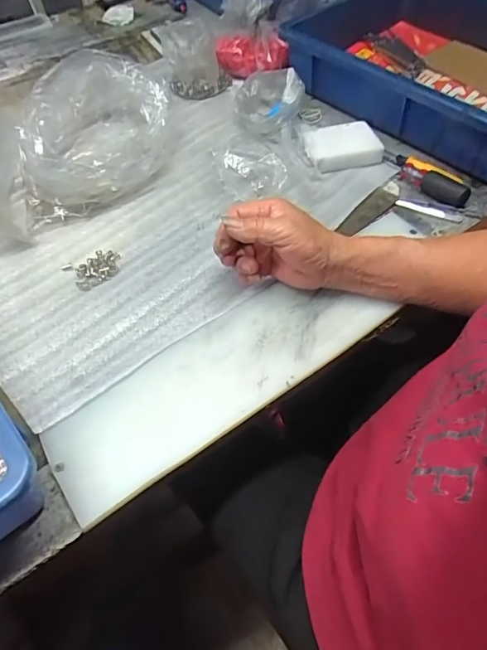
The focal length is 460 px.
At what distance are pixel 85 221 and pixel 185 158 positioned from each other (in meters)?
0.148

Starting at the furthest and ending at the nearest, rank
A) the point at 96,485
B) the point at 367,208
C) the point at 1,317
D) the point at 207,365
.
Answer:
the point at 367,208
the point at 1,317
the point at 207,365
the point at 96,485

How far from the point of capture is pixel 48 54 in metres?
0.719

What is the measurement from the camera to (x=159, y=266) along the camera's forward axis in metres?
0.464

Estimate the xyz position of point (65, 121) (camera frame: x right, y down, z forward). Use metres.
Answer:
(-0.230, -0.263, 0.598)

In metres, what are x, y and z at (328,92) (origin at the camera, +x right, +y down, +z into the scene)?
(0.113, -0.310, 0.617)

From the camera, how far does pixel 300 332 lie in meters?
0.406

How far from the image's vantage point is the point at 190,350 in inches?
15.76

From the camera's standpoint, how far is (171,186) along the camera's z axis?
53.4cm

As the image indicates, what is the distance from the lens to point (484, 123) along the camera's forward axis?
47.8 centimetres

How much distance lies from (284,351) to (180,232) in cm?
18.4

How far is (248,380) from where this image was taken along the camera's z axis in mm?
381

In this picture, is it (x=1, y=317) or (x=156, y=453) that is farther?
(x=1, y=317)

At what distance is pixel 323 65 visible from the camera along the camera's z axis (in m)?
0.592

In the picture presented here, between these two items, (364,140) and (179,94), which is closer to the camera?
(364,140)

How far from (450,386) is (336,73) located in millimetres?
477

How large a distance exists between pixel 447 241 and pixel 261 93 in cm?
34.1

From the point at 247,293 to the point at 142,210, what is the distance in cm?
17.0

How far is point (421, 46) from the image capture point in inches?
27.53

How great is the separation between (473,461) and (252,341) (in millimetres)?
216

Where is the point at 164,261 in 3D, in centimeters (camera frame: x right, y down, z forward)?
(-8.0, -6.4, 46.8)

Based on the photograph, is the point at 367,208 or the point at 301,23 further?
the point at 301,23

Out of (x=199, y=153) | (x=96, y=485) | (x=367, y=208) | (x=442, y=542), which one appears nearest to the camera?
(x=442, y=542)
